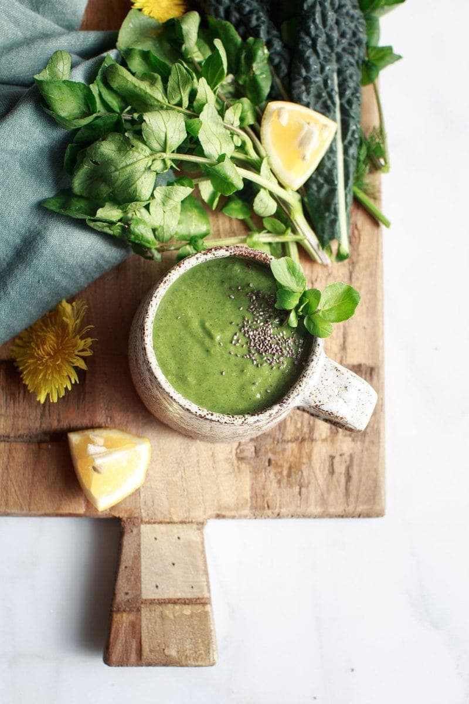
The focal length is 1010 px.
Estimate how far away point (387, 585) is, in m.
0.605
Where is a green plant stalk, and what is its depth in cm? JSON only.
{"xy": [235, 240], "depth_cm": 55.5}
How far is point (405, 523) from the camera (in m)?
0.611
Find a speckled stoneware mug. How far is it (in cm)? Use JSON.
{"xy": [203, 423], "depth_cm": 49.3}
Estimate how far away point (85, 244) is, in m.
0.528
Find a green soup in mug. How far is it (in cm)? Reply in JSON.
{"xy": [228, 337], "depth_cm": 49.6}
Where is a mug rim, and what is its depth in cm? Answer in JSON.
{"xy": [177, 395], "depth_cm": 48.4}
